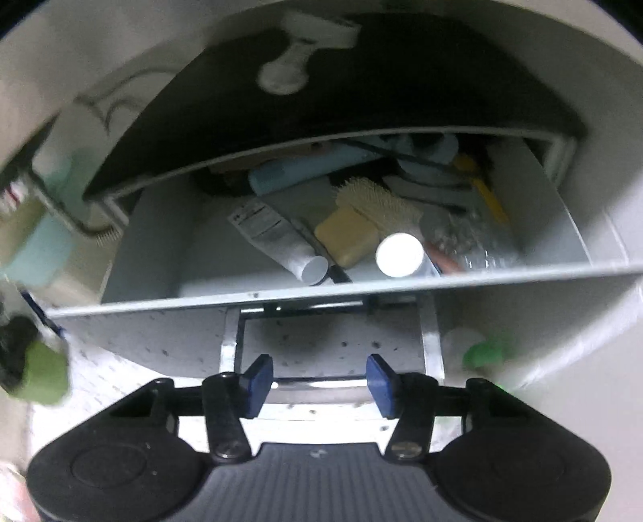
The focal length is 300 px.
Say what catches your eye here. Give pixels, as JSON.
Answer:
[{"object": "yellow soap bar", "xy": [348, 237]}, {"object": "cream bristle brush", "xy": [381, 204]}, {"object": "white tube", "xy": [277, 241]}, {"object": "white round cap", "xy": [400, 254]}, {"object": "pale blue tube", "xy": [297, 171]}]

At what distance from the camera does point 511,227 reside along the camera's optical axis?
27.8 cm

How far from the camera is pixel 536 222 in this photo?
228 mm

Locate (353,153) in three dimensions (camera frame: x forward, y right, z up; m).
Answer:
(0.302, 0.034, 0.149)

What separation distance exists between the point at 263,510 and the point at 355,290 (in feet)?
0.318

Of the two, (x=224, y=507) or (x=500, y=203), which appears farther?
(x=500, y=203)

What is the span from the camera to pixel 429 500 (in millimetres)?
40

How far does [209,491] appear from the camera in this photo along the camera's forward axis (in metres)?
0.041

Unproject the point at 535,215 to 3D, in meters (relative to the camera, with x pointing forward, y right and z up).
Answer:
(0.229, 0.206, 0.072)

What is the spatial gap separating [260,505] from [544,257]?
0.949ft

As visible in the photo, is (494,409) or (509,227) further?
(509,227)

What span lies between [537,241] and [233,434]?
29.6 centimetres

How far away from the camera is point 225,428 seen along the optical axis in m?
0.062

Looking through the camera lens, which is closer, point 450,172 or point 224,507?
point 224,507

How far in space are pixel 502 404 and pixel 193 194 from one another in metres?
0.401

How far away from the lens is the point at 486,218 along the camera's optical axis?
0.963ft

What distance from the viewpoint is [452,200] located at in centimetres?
30.7

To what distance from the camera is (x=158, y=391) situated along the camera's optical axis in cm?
7.7
